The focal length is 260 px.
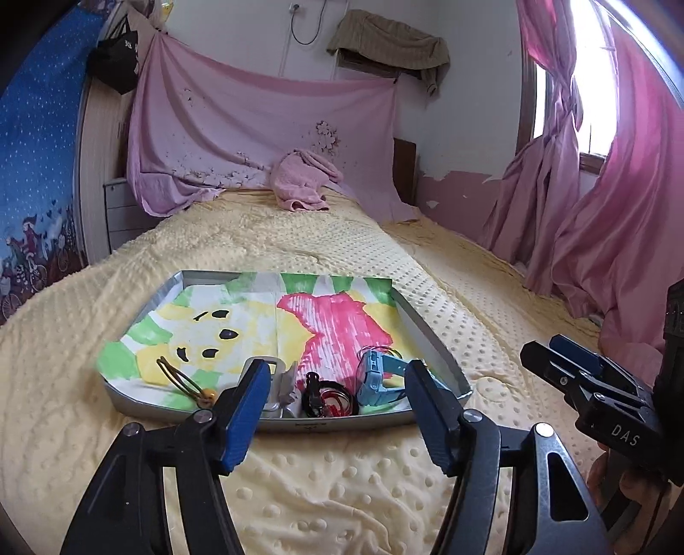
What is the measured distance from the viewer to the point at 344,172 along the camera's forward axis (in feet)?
4.975

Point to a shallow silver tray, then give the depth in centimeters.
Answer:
[432,341], 31.8 centimeters

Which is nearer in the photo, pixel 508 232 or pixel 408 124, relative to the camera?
pixel 508 232

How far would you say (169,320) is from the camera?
0.286m

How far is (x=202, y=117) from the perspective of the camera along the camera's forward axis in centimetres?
107.2

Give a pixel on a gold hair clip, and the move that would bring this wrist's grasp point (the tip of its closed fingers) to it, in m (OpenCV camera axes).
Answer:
[177,376], offset (-0.153, 0.040, 0.080)

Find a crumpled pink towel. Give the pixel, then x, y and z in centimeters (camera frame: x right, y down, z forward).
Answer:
[306, 179], at (-14.5, -53.8, 111.1)

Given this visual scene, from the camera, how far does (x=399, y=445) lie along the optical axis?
19.6 centimetres

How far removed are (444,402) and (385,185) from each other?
1.697 metres

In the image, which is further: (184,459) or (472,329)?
(472,329)

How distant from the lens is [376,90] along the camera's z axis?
4.452 feet

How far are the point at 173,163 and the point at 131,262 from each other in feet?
3.162

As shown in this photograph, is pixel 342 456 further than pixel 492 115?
No

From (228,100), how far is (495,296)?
5.454ft

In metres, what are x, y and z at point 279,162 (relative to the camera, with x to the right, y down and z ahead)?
(-0.300, -0.692, 1.197)

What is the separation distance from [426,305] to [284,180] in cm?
94.1

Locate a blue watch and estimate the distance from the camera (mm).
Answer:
(378, 376), 222 mm

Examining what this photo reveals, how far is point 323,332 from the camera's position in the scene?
340 mm

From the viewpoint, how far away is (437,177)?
149.3 cm

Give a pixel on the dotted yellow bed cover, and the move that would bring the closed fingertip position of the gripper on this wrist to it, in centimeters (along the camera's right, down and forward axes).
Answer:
[342,490], offset (0.3, 10.6, 2.4)

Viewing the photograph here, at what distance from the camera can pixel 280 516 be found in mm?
128

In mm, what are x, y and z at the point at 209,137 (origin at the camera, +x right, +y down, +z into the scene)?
(-687, -860, 1094)
